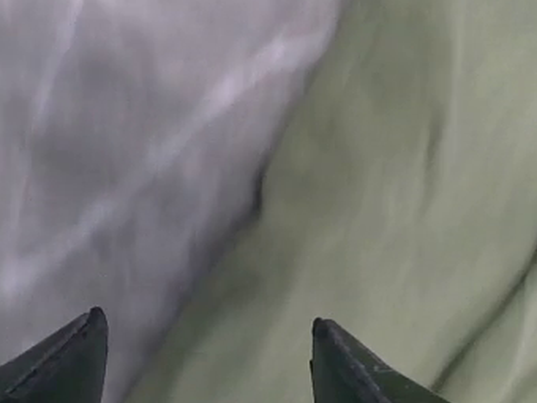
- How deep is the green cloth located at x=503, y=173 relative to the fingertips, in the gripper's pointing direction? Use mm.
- 93 mm.
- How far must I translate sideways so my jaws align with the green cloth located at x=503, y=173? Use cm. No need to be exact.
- 11 cm to the right.
